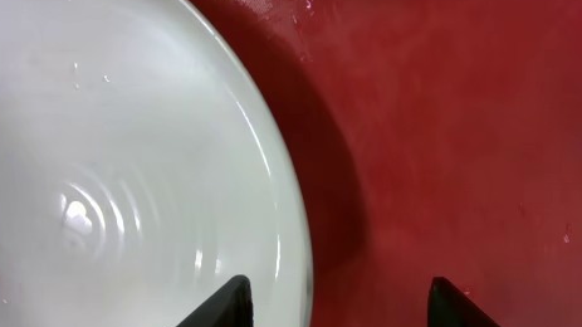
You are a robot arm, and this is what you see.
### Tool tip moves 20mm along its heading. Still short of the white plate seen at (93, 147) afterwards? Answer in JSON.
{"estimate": true}

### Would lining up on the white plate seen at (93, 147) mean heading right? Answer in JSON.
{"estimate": false}

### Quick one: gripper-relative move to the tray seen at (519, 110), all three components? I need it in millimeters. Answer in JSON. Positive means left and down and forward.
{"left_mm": -48, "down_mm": -34, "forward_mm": 32}

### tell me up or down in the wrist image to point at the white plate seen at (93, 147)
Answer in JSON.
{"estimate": "up"}

